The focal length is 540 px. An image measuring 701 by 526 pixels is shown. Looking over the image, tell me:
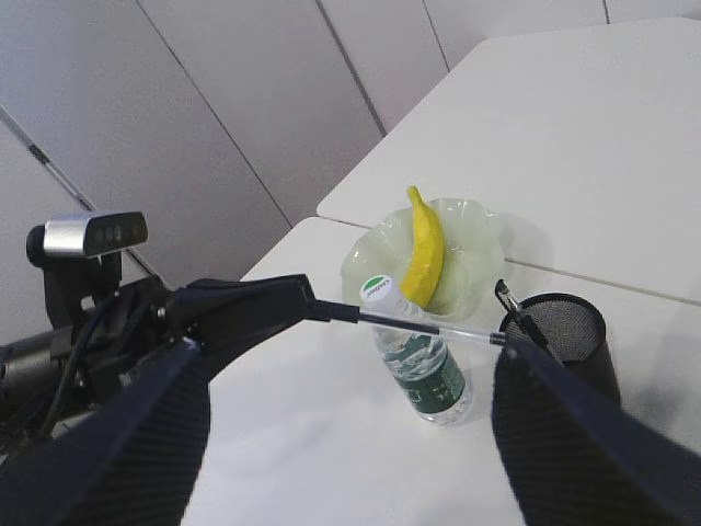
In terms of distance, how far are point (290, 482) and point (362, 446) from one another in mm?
86

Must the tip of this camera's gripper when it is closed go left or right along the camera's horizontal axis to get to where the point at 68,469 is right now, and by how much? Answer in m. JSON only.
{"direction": "left", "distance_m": 0.036}

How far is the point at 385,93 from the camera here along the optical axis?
1.599 meters

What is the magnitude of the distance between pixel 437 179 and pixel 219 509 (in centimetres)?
56.5

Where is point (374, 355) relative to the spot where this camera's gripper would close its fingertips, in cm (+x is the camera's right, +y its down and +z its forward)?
(2.7, 11.2, 52.7)

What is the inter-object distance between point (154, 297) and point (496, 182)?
0.579 meters

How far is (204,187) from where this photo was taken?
1.439 metres

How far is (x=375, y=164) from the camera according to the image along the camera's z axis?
3.308ft

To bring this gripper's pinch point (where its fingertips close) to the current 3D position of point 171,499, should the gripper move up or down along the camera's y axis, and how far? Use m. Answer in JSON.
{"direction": "down", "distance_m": 0.021}

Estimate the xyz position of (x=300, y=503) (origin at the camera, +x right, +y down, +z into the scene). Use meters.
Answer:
(-0.052, 0.264, 0.547)

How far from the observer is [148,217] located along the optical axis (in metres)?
1.340

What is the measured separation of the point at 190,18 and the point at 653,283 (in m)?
1.202

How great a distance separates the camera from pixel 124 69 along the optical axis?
1.252 meters

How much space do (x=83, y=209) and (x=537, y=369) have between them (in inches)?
51.83

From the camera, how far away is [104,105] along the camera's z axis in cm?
123.0

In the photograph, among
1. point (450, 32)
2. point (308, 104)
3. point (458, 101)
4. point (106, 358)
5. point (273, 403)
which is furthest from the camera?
point (308, 104)

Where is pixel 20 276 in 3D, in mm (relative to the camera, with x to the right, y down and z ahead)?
(-733, 77, 1197)

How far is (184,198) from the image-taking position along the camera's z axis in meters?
1.401

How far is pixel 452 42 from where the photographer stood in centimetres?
130.1

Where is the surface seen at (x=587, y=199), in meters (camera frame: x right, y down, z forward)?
(0.300, -0.053, 0.691)

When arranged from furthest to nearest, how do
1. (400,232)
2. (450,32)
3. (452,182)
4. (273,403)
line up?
(450,32)
(452,182)
(400,232)
(273,403)

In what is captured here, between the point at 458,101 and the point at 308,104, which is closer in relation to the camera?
the point at 458,101

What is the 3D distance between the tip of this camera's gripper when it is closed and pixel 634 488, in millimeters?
65

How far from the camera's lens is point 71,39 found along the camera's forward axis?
45.91 inches

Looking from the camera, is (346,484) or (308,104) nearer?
(346,484)

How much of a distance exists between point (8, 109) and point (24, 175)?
138 millimetres
